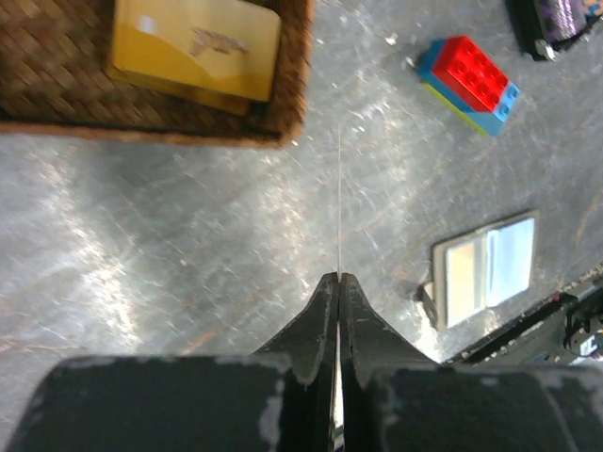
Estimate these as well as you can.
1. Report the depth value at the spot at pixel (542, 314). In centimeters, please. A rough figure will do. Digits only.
53
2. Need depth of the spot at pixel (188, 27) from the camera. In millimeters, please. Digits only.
245
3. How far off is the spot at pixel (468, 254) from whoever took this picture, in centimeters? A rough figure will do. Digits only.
42
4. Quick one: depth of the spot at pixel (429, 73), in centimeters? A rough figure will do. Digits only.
32
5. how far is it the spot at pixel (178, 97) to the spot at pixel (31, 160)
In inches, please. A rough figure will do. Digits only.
4
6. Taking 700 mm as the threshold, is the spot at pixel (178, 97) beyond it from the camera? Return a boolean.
False
